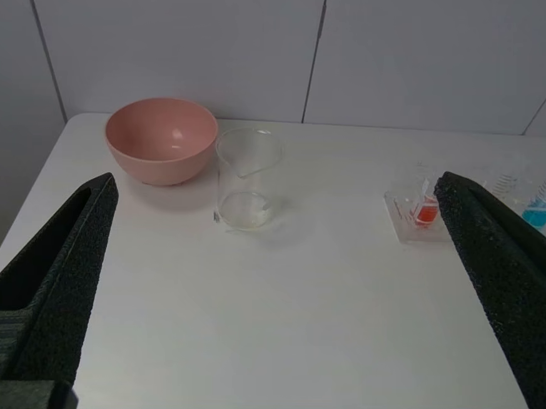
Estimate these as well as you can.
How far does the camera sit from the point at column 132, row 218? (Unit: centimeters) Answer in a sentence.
The camera is separated from the point at column 132, row 218 by 49.6cm.
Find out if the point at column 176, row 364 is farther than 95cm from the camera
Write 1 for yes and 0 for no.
0
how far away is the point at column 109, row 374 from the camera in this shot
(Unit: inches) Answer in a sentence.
The distance from the camera to the point at column 109, row 374 is 14.5in.
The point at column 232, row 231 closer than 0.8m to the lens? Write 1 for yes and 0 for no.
1
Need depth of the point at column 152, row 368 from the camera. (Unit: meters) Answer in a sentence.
The camera sees the point at column 152, row 368 at a depth of 0.378m.
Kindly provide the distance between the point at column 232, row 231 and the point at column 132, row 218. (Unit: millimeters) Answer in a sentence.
The distance of the point at column 232, row 231 from the point at column 132, row 218 is about 127mm.
